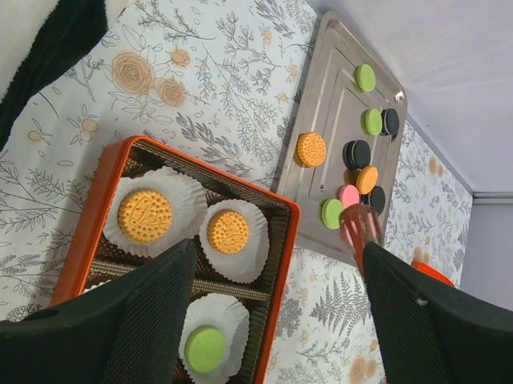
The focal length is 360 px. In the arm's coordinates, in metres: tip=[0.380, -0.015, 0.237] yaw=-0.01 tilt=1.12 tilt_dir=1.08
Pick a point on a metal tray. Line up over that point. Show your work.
Metal tray: pixel (335, 103)
Where the gripper would land: (108, 231)
Offset right in the image ≈ 0.319 m
Offset up in the image ≈ 0.189 m
Image right, in the arm's axes = (cos(yaw), sin(yaw)) = (cos(-0.01), sin(-0.01)) = (1.000, -0.010)
Image up, in the arm's axes = (-sin(yaw), cos(yaw)) = (0.010, 1.000)
Move = offset right × image right + offset up × image up = 0.319 × (1.000, -0.010) + 0.189 × (0.010, 1.000) = (0.321, 0.186) m
New position = tip + move = (0.380, -0.015) + (0.321, 0.186) = (0.701, 0.171) m
Distance to move = √(0.321² + 0.186²) = 0.371 m
Already lined up (within 0.02 m)? 0.371 ≥ 0.02, so no
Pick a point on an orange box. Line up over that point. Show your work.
Orange box: pixel (97, 262)
Where the gripper would land: (108, 231)
Offset right in the image ≈ -0.017 m
Offset up in the image ≈ -0.022 m
Image right, in the arm's axes = (cos(yaw), sin(yaw)) = (cos(-0.01), sin(-0.01)) = (1.000, -0.010)
Image up, in the arm's axes = (-sin(yaw), cos(yaw)) = (0.010, 1.000)
Move = offset right × image right + offset up × image up = -0.017 × (1.000, -0.010) + (-0.022) × (0.010, 1.000) = (-0.017, -0.022) m
New position = tip + move = (0.380, -0.015) + (-0.017, -0.022) = (0.363, -0.037) m
Distance to move = √((-0.017)² + (-0.022)²) = 0.028 m
Already lined up (within 0.02 m)? 0.028 ≥ 0.02, so no
